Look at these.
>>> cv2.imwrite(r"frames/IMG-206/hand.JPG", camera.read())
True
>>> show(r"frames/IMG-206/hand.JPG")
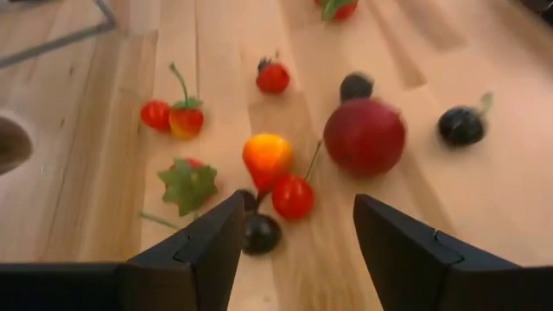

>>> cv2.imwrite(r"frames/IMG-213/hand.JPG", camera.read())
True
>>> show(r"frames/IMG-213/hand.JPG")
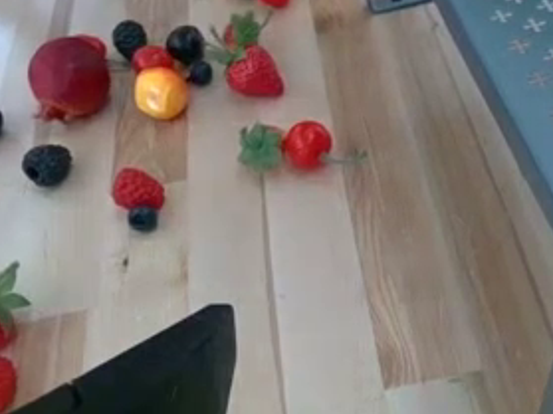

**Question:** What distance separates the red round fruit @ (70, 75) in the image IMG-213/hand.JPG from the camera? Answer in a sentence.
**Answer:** The depth of the red round fruit @ (70, 75) in the image IMG-213/hand.JPG is 40.3 centimetres.

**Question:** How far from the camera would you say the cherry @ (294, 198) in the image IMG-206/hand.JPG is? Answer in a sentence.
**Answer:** Measured from the camera, the cherry @ (294, 198) in the image IMG-206/hand.JPG is 16.3 centimetres away.

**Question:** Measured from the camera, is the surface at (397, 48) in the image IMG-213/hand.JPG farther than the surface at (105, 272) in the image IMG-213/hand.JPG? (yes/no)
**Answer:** yes

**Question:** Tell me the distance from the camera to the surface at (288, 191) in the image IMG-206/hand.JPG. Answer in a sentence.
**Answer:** Judging by eye, the surface at (288, 191) in the image IMG-206/hand.JPG is 16.5 centimetres from the camera.

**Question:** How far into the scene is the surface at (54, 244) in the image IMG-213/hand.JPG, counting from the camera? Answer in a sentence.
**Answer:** The estimated depth of the surface at (54, 244) in the image IMG-213/hand.JPG from the camera is 36.6 centimetres.

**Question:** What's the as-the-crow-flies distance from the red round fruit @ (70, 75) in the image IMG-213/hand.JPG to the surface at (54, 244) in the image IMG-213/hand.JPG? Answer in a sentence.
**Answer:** Going straight from the red round fruit @ (70, 75) in the image IMG-213/hand.JPG to the surface at (54, 244) in the image IMG-213/hand.JPG covers 10.5 centimetres.

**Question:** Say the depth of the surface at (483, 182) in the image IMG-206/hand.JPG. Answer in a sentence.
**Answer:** The scene depth at the surface at (483, 182) in the image IMG-206/hand.JPG is 16.3 centimetres.

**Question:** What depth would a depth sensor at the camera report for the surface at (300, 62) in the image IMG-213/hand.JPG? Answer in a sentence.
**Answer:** The camera is separated from the surface at (300, 62) in the image IMG-213/hand.JPG by 41.7 centimetres.

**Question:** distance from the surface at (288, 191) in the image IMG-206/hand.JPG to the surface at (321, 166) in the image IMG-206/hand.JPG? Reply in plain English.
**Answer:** Straight-line distance, the surface at (288, 191) in the image IMG-206/hand.JPG to the surface at (321, 166) in the image IMG-206/hand.JPG: 3.6 centimetres.

